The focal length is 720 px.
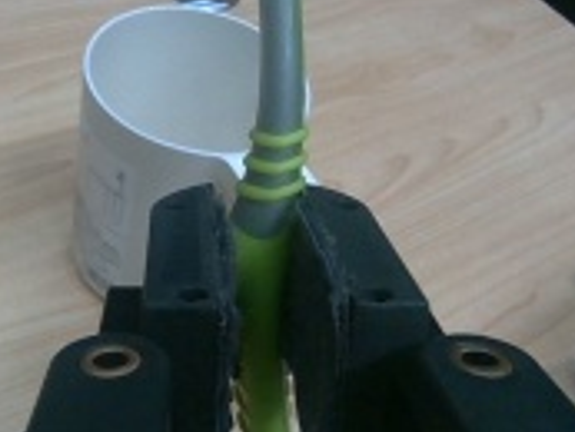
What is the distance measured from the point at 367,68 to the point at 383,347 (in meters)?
0.372

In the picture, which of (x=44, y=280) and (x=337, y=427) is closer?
(x=337, y=427)

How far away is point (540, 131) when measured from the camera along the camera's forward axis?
0.446 metres

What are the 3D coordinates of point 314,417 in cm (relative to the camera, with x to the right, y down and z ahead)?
(0.3, 2.4, 8.6)

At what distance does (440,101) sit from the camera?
436 mm

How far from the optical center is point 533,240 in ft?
1.255

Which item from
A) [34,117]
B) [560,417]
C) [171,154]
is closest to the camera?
[560,417]

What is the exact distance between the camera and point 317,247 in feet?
0.295

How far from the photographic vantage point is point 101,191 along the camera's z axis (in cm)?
23.8

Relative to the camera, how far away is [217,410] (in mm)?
81

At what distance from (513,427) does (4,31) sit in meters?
0.362

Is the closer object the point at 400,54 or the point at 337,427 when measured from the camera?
the point at 337,427

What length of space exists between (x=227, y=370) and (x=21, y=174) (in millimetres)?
253

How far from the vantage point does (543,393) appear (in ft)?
0.234

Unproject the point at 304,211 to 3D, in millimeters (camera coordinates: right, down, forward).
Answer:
(2, -1, 99)

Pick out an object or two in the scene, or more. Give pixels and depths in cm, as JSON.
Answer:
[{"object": "green-and-grey toothbrush", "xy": [274, 144], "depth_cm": 9.5}]

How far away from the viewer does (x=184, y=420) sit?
80mm
